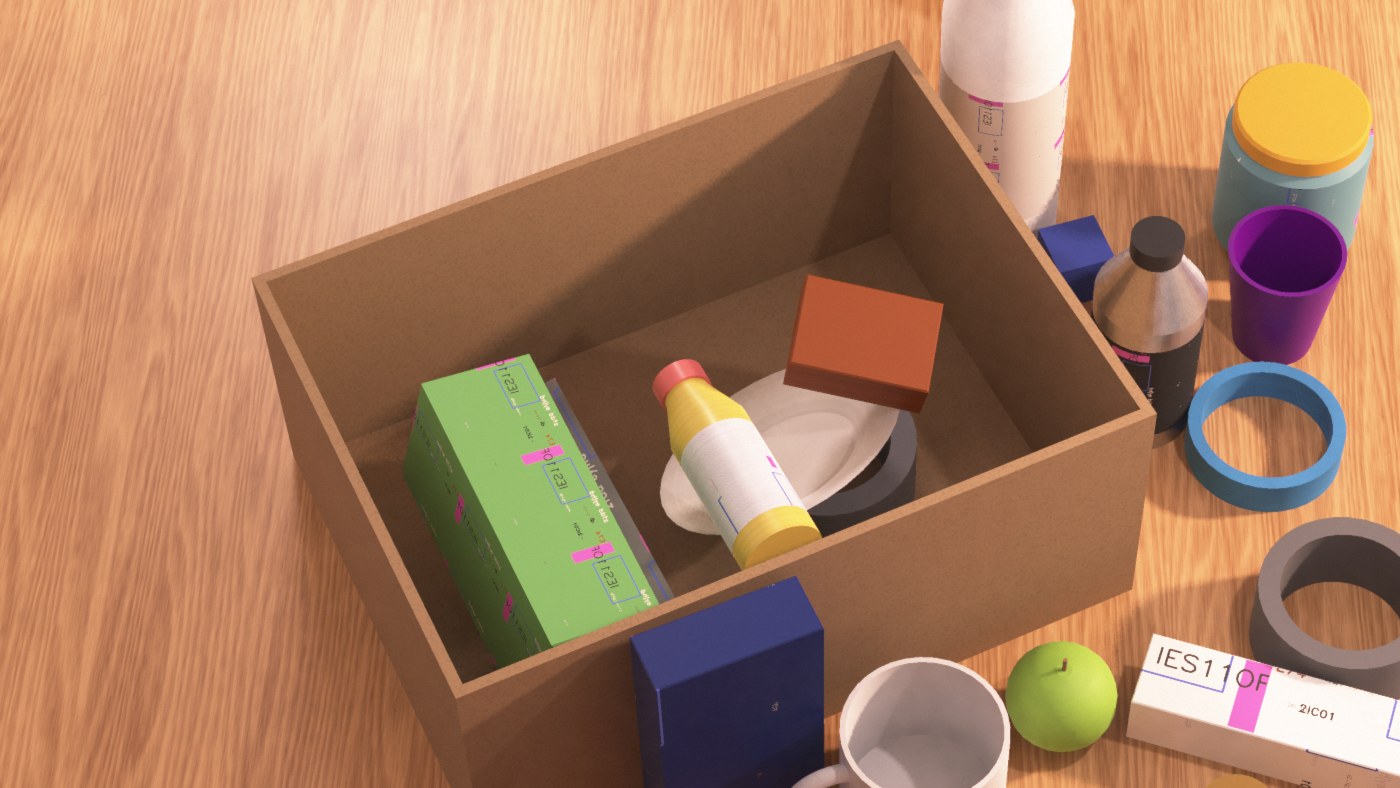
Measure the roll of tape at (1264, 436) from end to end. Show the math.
Actual span ≈ 9.0 cm
Endpoints: (1187, 419), (1341, 453)
Apparent span = √((1341 - 1187)² + (453 - 419)²) = 158 px
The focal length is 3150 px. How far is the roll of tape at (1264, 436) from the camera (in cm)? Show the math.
Depth = focal length × actual span / apparent span = 3150 × 9.0 / 158 = 179.4 cm
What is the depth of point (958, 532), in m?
1.666
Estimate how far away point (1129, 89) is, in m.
2.027
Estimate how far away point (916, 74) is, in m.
1.812
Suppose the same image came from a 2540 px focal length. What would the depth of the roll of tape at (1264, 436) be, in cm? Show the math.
Depth = focal length × actual span / apparent span = 2540 × 9.0 / 158 = 144.7 cm
